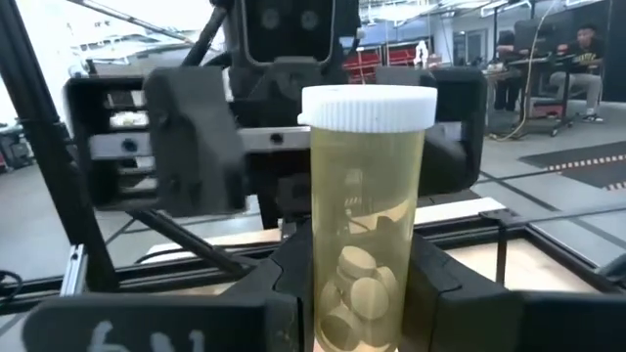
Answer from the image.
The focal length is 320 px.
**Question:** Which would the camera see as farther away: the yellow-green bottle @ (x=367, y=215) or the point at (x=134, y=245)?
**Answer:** the point at (x=134, y=245)

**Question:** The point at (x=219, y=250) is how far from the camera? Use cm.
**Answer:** 53.1 cm

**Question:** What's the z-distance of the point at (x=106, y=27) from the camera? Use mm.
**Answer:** 4023 mm

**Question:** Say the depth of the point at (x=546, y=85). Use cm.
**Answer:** 453.1 cm

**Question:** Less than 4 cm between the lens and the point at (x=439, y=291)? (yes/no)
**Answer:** no

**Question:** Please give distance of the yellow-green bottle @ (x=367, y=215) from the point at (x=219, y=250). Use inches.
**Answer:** 20.0 in

